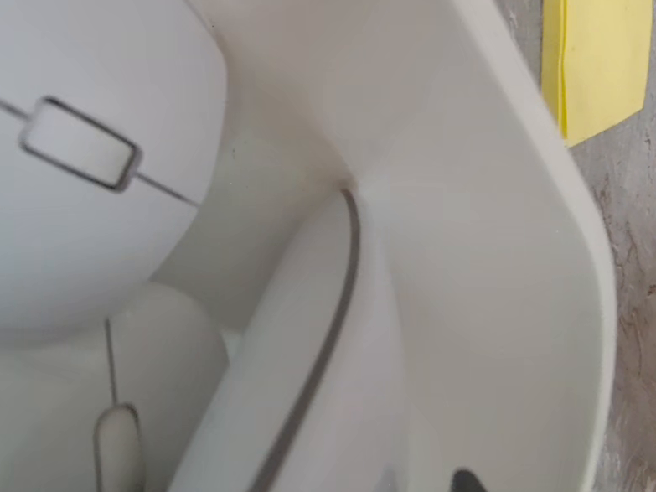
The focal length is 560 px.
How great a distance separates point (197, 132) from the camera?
0.09 m

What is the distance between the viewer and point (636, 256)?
0.984ft

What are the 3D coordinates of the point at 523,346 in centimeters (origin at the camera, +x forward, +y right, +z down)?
(11.3, 3.8, 1.8)

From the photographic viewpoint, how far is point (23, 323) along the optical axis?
0.263ft

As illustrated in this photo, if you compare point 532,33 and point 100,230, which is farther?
point 532,33

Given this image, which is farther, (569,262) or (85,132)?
(569,262)

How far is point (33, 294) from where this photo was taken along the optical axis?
3.09 inches

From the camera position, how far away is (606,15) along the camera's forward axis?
0.21m

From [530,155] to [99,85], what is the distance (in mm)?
63

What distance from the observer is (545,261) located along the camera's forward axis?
101mm

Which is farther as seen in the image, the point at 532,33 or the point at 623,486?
the point at 623,486

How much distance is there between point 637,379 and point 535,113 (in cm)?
30.5

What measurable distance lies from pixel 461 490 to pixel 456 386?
3.4cm

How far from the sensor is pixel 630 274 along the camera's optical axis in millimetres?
298

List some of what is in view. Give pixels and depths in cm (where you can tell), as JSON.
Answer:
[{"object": "box wall", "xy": [516, 117], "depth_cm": 8.1}, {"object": "white mouse", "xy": [290, 468]}]

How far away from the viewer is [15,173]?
7.0 cm

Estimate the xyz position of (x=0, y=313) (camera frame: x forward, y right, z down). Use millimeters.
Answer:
(76, -44, 8)

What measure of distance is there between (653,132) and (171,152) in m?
0.28
